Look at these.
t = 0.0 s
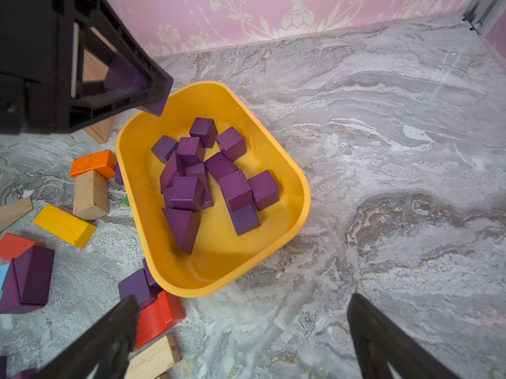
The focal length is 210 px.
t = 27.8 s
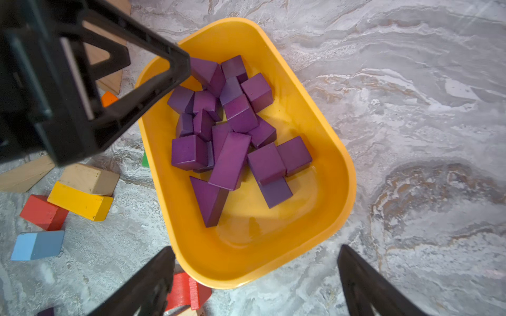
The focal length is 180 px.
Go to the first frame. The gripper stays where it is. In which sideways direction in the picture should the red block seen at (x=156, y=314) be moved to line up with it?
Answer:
right
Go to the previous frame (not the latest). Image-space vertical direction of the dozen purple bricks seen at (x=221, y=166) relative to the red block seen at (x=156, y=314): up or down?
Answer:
up
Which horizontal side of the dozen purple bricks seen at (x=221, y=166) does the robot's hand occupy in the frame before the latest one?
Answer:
right
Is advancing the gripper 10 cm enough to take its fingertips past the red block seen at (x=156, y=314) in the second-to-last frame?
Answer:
yes
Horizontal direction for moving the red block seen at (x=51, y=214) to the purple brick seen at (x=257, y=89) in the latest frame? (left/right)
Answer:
right
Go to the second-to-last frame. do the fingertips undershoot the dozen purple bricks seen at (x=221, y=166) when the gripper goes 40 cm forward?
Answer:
no
